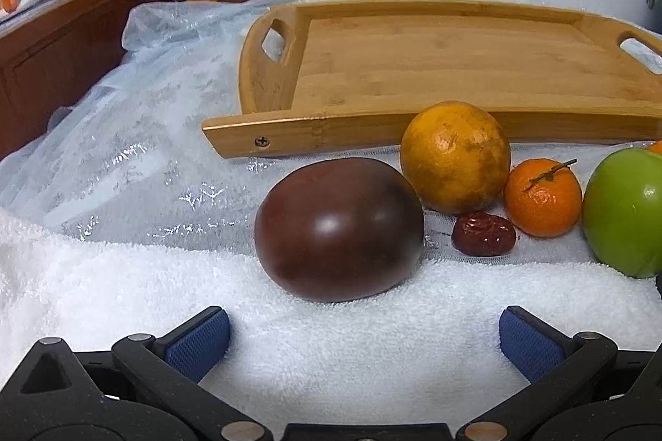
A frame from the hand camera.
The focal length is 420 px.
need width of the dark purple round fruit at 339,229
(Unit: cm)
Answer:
about 6.4 centimeters
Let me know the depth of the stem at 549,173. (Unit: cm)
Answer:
about 17.8 centimeters
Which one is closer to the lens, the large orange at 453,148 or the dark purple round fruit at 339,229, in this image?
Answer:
the dark purple round fruit
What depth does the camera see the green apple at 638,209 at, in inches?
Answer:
about 5.8 inches
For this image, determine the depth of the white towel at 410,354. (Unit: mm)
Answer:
about 137 millimeters
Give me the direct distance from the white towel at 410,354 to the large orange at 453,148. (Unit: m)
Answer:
about 0.089 meters
